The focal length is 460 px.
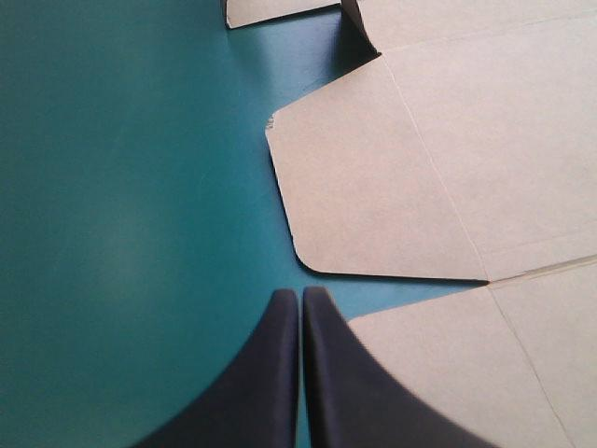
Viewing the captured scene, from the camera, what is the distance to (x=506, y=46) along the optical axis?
0.354m

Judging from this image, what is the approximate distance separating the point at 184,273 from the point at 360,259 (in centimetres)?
10.4

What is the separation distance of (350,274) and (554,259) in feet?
0.369

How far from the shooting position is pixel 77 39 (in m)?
0.407

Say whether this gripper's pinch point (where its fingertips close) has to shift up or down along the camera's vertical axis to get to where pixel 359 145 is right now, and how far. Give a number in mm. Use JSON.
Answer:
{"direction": "up", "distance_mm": 70}

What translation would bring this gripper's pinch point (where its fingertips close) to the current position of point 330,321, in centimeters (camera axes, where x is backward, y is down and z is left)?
(2.4, -0.6, -0.6)

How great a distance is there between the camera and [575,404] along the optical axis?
218 millimetres

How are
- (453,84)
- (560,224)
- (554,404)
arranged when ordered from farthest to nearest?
(453,84), (560,224), (554,404)

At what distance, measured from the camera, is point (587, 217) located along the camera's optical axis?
0.270 meters

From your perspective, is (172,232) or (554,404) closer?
(554,404)

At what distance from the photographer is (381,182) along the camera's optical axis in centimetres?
29.5

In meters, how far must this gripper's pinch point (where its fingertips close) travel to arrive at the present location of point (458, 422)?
0.143

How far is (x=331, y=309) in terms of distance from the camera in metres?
0.103

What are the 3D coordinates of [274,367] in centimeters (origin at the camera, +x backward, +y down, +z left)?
(-8.0, 2.9, 0.4)

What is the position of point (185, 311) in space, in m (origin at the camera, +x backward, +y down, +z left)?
(-0.259, 0.062, 0.061)

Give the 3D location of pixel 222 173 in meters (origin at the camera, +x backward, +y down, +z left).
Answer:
(-0.312, -0.019, 0.049)

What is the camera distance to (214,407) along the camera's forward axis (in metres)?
0.068

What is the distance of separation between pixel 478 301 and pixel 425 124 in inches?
5.04

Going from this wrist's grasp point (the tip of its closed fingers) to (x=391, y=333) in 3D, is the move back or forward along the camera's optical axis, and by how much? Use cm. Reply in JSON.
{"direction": "forward", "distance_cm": 12.3}

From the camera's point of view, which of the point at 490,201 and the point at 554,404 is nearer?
the point at 554,404

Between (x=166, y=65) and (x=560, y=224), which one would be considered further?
(x=166, y=65)

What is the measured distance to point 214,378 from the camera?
238mm

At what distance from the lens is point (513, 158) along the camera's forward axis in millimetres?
297

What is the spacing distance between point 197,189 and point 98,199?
6.6 centimetres

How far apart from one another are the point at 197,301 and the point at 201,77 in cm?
19.0

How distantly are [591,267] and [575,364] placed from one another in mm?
57

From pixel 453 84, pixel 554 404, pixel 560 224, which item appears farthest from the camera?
pixel 453 84
